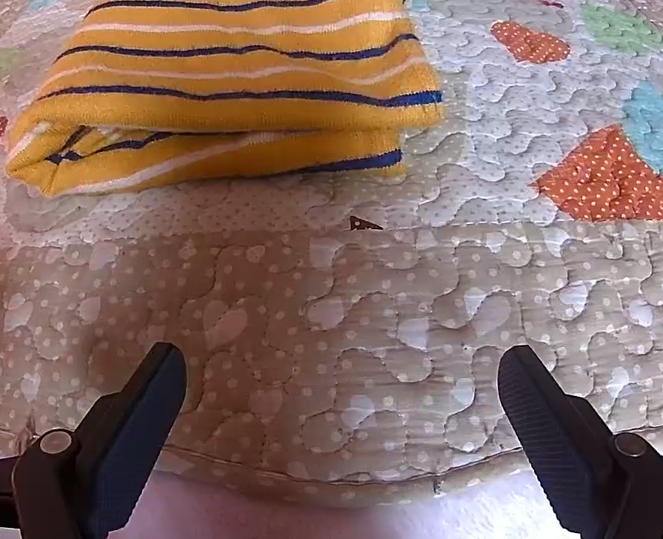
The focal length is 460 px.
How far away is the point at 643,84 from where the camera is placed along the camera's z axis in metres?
0.235

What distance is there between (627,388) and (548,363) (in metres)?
0.034

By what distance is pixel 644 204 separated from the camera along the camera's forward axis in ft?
0.598

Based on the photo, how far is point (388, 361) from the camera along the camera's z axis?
154 mm

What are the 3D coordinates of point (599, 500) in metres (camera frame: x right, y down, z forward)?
(0.047, 0.043, 0.064)

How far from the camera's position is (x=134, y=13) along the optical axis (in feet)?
0.694

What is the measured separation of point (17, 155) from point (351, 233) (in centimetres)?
16.8

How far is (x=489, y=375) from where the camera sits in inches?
5.85

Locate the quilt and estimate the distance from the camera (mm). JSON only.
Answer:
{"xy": [498, 292], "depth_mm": 165}

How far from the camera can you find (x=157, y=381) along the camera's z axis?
0.100m

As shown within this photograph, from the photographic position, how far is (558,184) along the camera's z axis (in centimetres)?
19.2

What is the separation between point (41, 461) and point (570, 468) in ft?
0.325

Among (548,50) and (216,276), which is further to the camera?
(548,50)

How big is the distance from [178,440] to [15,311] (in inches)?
3.83

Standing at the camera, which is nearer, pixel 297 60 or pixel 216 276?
pixel 216 276

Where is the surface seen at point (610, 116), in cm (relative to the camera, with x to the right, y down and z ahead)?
(16.3, -8.6, 21.8)

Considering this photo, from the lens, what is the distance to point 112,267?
0.580 feet

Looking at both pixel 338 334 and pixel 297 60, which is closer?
pixel 338 334
